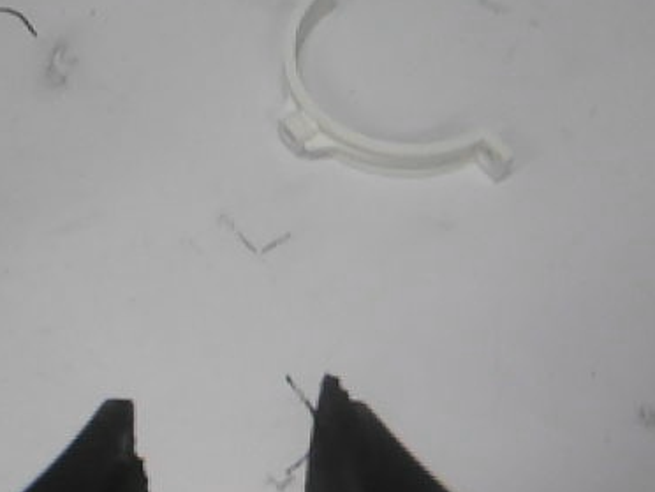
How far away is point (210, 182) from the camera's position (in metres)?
0.41

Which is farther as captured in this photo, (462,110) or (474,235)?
(462,110)

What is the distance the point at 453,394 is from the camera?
370mm

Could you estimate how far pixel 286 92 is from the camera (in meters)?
0.43

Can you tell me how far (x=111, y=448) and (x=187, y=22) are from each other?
14.95 inches

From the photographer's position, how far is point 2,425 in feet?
1.15

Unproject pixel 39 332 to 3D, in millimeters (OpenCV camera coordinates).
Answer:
(-127, 38, 370)

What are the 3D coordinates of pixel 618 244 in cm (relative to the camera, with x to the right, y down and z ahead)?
(13.0, -0.1, 40.6)

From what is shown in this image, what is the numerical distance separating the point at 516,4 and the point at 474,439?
23.3cm

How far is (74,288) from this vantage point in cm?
38.1

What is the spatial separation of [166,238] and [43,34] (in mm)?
140

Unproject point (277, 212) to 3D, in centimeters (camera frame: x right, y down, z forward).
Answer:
(-2.3, -1.6, 40.4)

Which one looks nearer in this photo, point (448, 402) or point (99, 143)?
point (448, 402)

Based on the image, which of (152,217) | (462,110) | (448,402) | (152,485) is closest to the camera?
(152,485)

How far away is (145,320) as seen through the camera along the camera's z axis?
0.38m

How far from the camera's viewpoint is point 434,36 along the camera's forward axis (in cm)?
45.4

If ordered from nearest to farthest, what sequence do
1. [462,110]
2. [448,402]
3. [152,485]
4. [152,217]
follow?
[152,485] → [448,402] → [152,217] → [462,110]

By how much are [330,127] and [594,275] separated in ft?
0.44

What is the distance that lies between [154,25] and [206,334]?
176 millimetres

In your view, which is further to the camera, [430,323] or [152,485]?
[430,323]

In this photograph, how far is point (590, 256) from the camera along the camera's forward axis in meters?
0.40

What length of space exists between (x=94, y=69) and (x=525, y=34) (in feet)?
0.72

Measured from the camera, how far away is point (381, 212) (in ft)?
1.33
